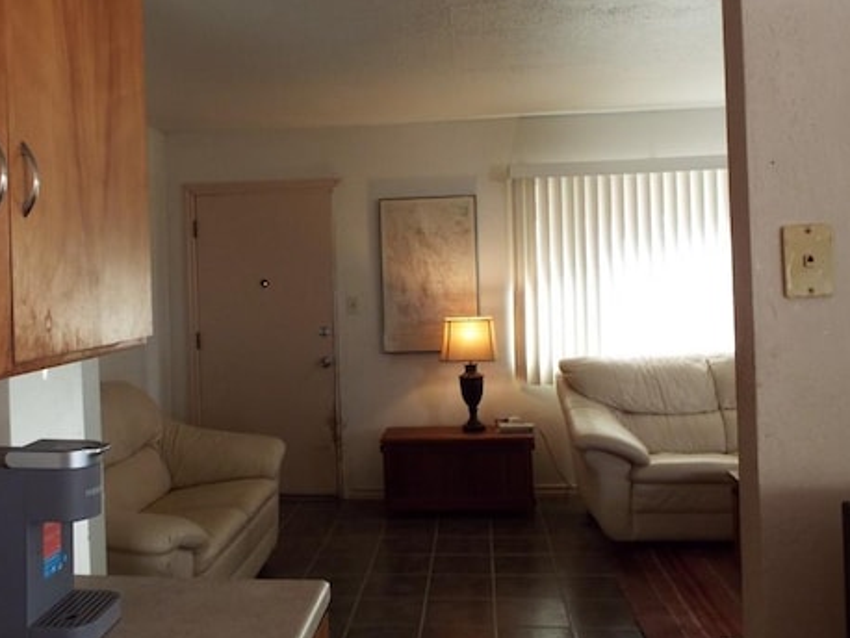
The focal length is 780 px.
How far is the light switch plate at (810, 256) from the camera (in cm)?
124.2
